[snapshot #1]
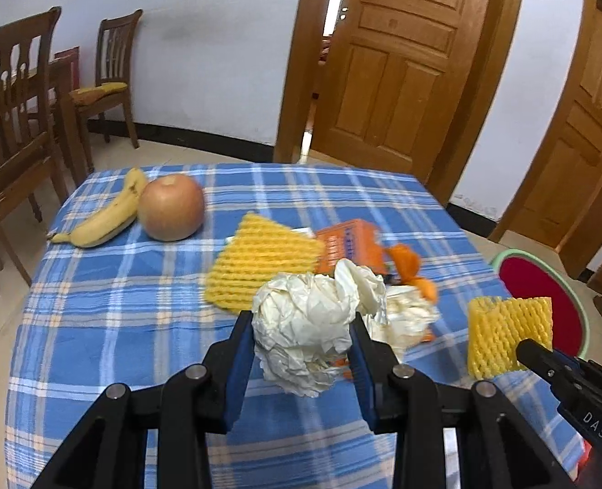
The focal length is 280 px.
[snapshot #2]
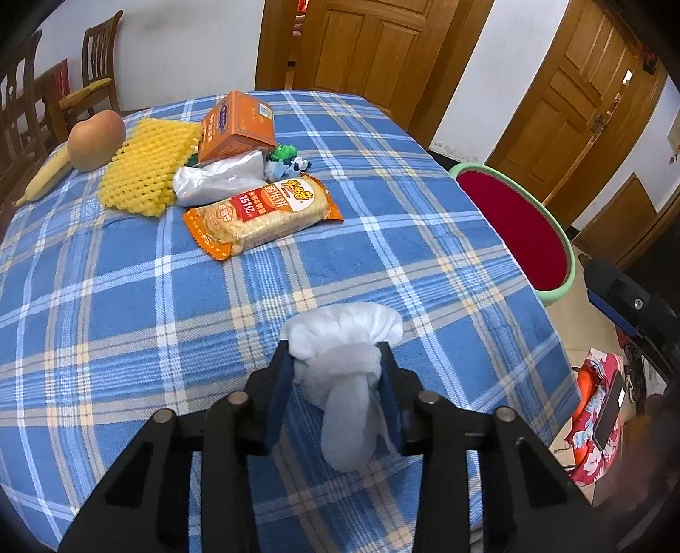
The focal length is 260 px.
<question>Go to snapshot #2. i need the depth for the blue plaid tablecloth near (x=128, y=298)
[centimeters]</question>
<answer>12.4</answer>
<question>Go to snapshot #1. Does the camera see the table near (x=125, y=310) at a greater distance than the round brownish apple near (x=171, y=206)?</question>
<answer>No</answer>
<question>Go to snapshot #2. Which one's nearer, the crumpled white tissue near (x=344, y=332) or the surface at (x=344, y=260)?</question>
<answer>crumpled white tissue near (x=344, y=332)</answer>
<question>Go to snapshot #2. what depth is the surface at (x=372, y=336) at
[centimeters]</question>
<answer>12.1</answer>
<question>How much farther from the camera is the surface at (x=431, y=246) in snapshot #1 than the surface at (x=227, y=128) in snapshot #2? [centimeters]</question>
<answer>19.2</answer>
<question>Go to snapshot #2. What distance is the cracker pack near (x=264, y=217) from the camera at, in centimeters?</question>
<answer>15.4</answer>
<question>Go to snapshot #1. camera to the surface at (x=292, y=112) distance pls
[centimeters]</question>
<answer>129.3</answer>
